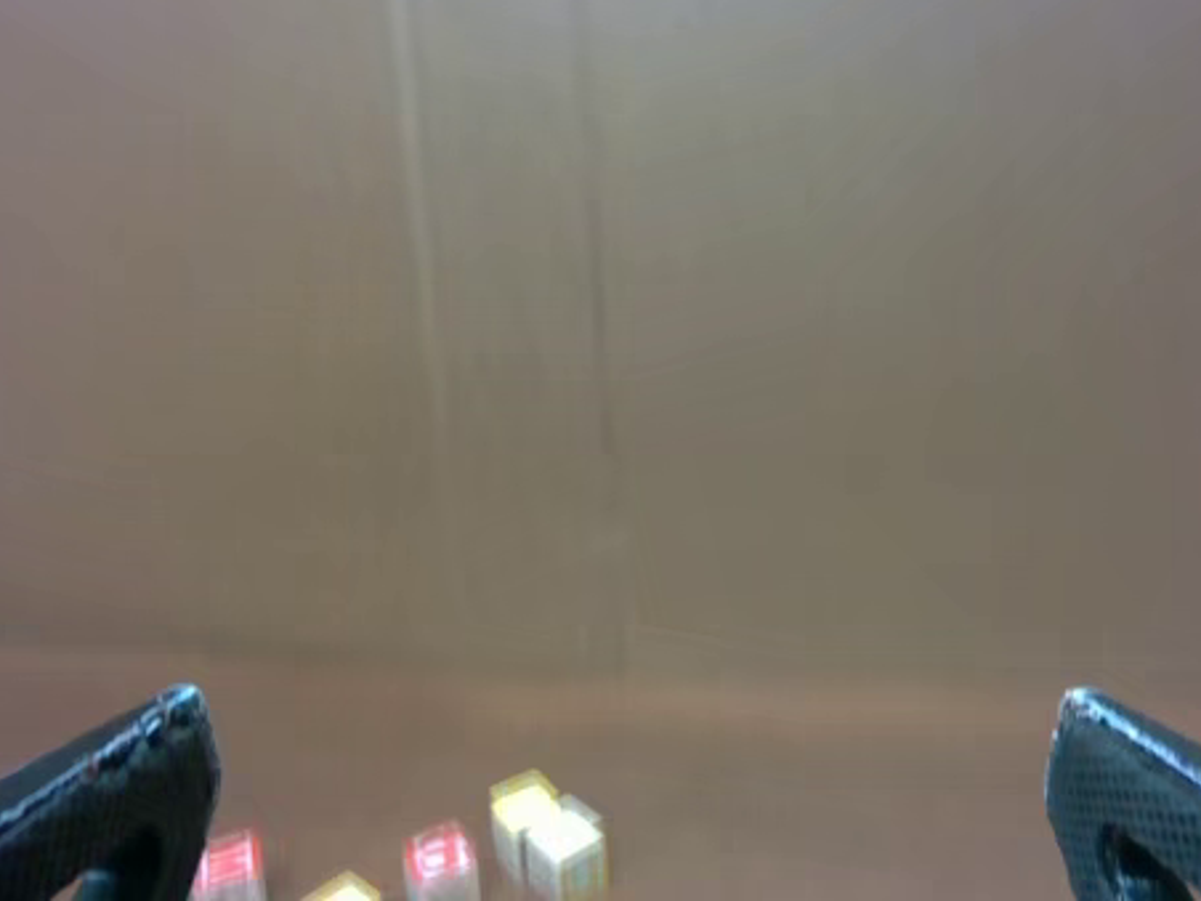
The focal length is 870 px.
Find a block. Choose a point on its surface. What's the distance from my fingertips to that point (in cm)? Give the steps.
Where the fingertips would meet: pixel (625, 735), depth: about 9.5 cm
Block: pixel (437, 851), depth: about 42.5 cm
Forward = object depth - fingertip depth = 42.5 - 9.5 = 33.0 cm
Right of the fingertips: about -9.4 cm
Down from the fingertips: about 18.0 cm
Straight-line distance = sqrt(forward^2 + right^2 + down^2) = sqrt(33.0^2 + (-9.4)^2 + 18.0^2) = 38.7 cm
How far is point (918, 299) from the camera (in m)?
0.574
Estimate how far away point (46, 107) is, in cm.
73.3
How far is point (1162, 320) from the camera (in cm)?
53.7
